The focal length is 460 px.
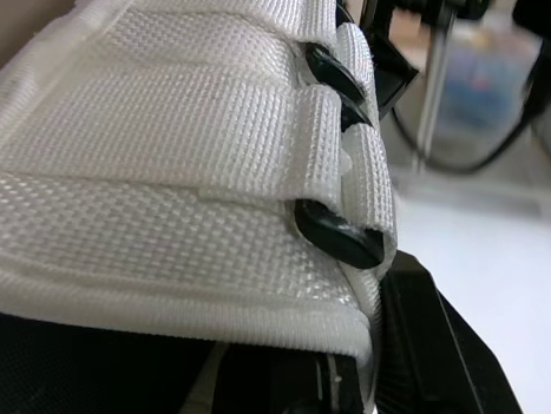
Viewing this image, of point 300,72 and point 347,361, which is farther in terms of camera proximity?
point 300,72

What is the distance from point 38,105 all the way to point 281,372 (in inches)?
2.25

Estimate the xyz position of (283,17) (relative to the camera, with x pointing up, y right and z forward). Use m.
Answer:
(0.036, 0.002, 0.088)

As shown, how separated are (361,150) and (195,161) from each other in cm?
2.6

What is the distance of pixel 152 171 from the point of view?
0.215 feet

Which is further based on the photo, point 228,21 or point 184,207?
point 228,21

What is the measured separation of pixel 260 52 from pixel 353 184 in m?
0.030

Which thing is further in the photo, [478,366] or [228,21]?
[228,21]

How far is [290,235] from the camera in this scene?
0.204 feet

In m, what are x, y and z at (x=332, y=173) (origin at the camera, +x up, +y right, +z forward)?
(0.005, 0.008, 0.065)

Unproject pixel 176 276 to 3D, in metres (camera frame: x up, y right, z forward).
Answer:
(-0.009, -0.012, 0.059)

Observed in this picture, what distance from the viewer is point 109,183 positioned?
66 millimetres

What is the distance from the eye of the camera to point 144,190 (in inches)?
2.55

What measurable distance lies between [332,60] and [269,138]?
0.029 metres

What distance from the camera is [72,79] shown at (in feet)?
0.261

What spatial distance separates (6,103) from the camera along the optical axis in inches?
2.96

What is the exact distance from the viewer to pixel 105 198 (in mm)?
65

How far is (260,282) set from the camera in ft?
0.193

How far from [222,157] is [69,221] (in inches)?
0.87

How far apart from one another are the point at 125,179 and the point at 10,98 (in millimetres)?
27

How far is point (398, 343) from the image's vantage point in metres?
0.063
